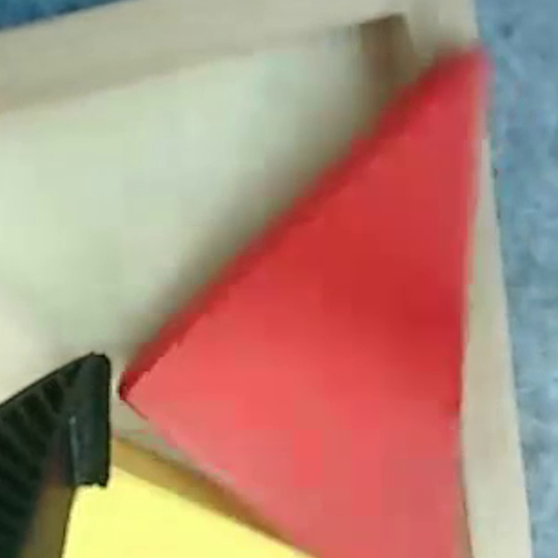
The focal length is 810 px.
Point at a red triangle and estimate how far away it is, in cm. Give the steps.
Pixel: (307, 381)
Opposite edges: (173, 320), (462, 337)
Span in pixels = sqrt((462 - 173)**2 + (337 - 320)**2) = 289 px
Real span ~ 4.2 cm
Distance from the camera = focal length * real span / span in pixels = 810 * 4.2 / 289 = 11.8 cm
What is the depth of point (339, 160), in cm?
11.6
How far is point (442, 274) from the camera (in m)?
0.11
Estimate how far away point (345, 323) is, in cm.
11.7
